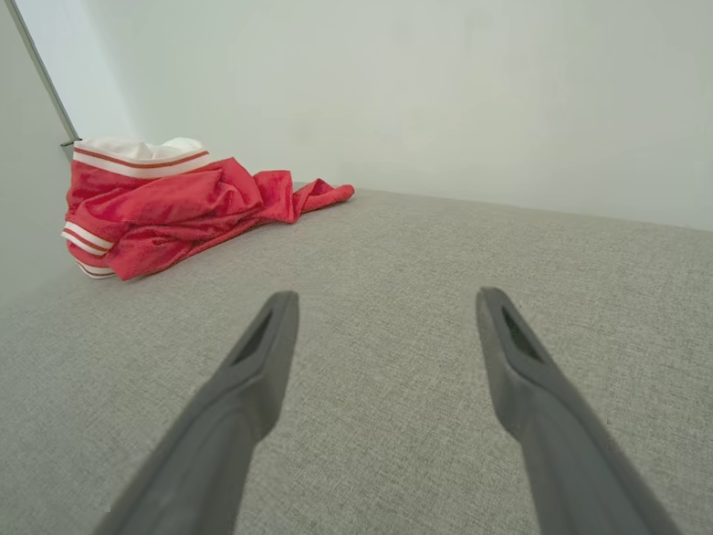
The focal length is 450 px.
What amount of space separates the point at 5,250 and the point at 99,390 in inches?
34.10

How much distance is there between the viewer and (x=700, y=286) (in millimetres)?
234

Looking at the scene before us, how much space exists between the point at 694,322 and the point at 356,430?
0.591 ft

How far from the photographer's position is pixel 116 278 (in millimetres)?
414

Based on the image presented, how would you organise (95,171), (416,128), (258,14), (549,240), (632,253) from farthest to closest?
(258,14) > (416,128) > (95,171) > (549,240) > (632,253)

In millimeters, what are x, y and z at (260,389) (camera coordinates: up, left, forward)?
(-22, 18, 83)

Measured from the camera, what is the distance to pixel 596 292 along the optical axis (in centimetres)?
24.6

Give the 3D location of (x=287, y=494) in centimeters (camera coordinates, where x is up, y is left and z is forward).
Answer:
(-9.6, 2.9, 18.6)

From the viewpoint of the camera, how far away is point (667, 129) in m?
0.422

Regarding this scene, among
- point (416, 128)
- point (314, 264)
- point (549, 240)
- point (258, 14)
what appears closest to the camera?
point (549, 240)

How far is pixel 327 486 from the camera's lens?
0.184 metres

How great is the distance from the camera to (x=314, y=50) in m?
0.661

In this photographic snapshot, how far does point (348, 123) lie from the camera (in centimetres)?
68.2

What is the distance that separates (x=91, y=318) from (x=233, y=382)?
0.335 m

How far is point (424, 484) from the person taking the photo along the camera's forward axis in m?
0.172

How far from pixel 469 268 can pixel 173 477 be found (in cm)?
25.6

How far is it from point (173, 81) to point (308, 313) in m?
0.791

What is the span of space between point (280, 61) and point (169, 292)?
1.591 feet

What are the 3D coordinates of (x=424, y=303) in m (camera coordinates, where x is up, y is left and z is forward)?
(-0.022, -0.041, 0.269)

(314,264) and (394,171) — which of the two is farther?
(394,171)

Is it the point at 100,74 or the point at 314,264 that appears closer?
the point at 314,264

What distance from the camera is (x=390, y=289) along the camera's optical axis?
0.292m

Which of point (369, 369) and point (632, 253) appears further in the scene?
point (632, 253)
